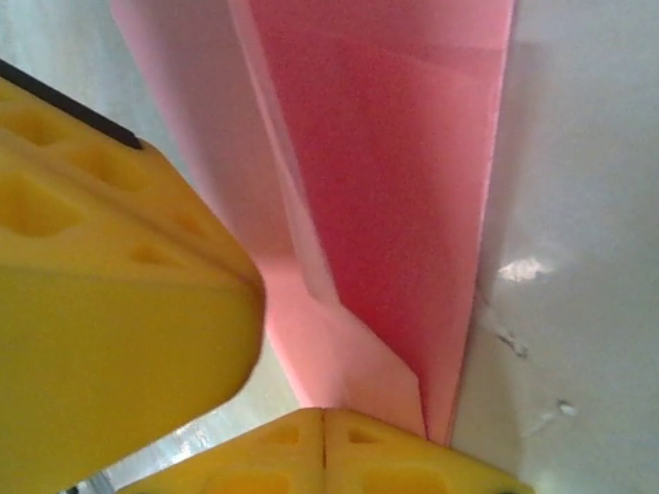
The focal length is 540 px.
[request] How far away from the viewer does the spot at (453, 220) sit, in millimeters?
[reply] Maybe 65 mm.
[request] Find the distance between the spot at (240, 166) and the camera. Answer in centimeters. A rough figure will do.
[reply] 10 cm.
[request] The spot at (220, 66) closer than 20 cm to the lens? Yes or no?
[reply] Yes.
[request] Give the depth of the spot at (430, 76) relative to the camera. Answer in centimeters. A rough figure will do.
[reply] The depth is 6 cm.
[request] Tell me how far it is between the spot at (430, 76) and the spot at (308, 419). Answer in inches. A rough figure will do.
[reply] Just about 2 in.
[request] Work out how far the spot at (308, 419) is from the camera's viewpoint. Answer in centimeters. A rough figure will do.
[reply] 9 cm from the camera.
